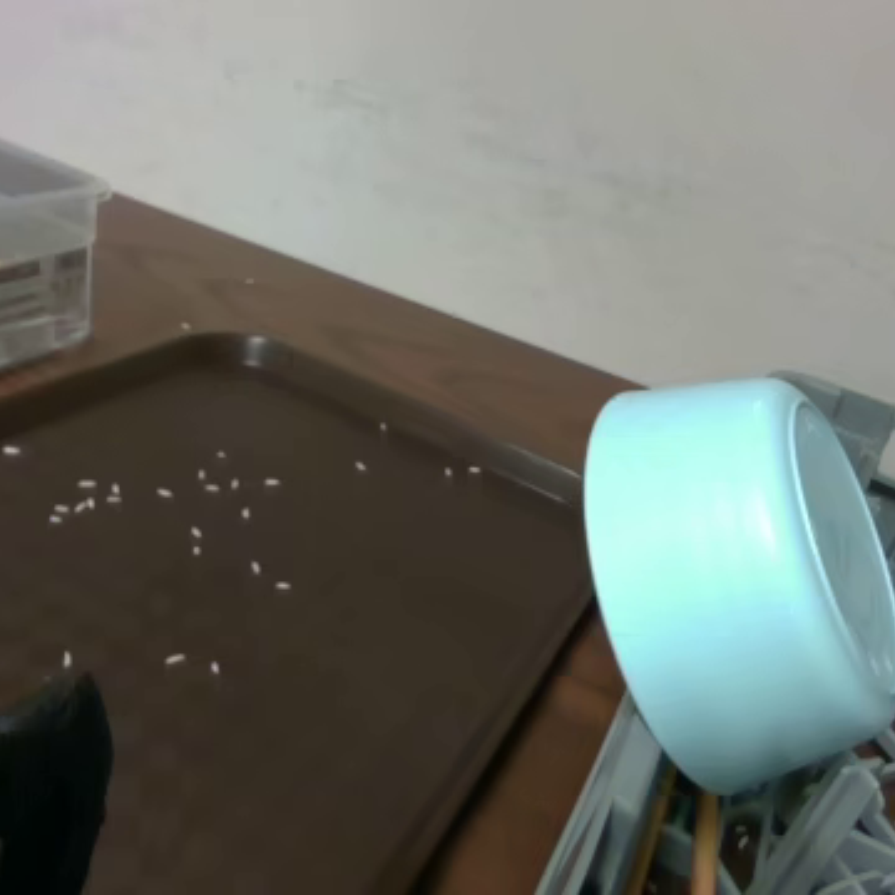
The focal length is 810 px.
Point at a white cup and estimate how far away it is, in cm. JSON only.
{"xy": [734, 543], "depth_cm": 18.6}
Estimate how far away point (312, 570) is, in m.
0.360
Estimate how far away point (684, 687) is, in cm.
18.6
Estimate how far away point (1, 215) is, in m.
0.398
